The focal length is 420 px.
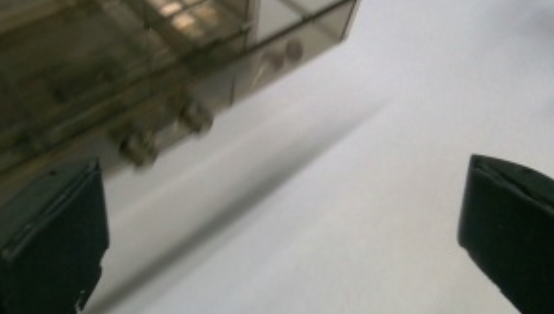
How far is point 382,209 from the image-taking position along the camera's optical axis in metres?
0.243

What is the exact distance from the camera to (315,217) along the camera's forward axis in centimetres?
23.3

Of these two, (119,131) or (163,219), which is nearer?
(119,131)

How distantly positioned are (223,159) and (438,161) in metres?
0.134

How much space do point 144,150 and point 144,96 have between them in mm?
19

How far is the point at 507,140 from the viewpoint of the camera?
28.8 centimetres

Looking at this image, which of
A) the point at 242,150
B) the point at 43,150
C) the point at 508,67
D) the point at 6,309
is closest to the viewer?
the point at 6,309

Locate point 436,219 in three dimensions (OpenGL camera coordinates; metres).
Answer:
(0.089, -0.035, -0.244)

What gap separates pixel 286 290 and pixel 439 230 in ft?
0.311

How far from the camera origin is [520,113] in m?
0.305

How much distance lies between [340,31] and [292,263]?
118mm

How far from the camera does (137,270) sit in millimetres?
201

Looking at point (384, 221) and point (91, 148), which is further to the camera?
point (384, 221)

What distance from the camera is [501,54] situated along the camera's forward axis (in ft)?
1.127

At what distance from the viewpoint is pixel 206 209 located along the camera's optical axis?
22.7 cm

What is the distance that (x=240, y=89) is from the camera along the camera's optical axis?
0.176 metres

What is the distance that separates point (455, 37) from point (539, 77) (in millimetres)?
68

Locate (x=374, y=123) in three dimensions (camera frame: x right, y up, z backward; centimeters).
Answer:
(6.4, 2.2, -28.1)

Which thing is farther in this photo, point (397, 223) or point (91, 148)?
point (397, 223)

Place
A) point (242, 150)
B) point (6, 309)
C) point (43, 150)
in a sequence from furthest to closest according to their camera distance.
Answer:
point (242, 150) > point (43, 150) > point (6, 309)

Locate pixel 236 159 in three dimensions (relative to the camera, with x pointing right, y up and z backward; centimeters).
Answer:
(-2.5, -0.2, -24.9)

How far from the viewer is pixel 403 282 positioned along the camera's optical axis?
218 millimetres

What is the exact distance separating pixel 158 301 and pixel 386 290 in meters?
0.113
